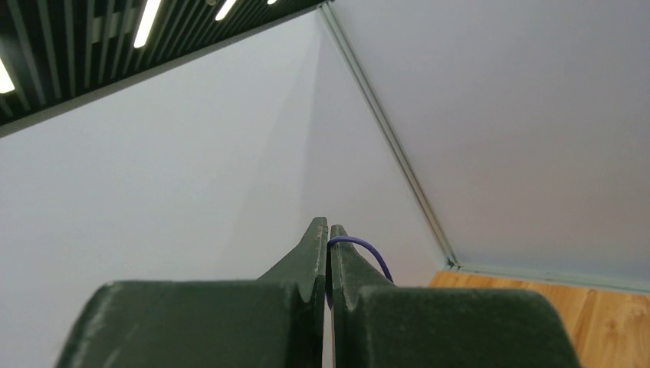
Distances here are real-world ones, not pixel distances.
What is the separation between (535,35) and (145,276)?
2.969ft

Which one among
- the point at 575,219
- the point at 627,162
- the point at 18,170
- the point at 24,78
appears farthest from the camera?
the point at 24,78

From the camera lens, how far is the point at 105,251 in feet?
1.902

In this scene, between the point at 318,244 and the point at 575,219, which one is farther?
the point at 575,219

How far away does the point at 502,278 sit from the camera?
3.285 feet

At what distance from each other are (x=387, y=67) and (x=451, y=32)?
20.7 centimetres

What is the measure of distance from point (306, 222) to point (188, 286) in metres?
0.813

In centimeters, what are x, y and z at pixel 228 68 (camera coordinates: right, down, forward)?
(-22.9, -26.6, 73.9)

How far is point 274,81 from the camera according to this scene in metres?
0.807

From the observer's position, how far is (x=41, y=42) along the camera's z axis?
7.387 ft

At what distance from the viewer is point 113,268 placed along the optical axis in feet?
1.918

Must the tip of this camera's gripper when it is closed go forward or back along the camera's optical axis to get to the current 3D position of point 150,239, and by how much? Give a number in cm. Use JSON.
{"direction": "forward", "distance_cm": 47.5}

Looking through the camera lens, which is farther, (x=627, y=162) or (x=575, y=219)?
(x=575, y=219)

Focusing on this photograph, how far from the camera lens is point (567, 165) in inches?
30.32

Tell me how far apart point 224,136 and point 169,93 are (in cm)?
13.7

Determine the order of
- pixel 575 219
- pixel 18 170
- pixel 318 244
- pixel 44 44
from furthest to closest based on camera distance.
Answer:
pixel 44 44, pixel 575 219, pixel 18 170, pixel 318 244

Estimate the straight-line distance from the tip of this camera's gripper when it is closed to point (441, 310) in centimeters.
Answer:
11.7

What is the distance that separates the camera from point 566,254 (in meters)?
0.898

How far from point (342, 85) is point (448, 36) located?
30.3cm

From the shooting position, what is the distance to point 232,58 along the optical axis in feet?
2.445

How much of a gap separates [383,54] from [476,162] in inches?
15.65

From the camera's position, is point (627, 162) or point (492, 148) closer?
point (627, 162)

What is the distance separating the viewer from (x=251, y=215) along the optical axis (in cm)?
75.1

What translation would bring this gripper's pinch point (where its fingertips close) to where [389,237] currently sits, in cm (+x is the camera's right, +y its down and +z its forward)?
(18.0, 13.5, 87.1)

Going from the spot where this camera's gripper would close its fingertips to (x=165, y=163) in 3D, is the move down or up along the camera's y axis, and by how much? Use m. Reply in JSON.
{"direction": "up", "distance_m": 0.065}

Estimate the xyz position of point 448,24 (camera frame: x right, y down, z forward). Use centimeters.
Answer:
(27.4, -38.1, 76.8)

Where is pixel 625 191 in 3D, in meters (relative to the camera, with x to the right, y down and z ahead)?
(0.651, 0.008, 0.722)
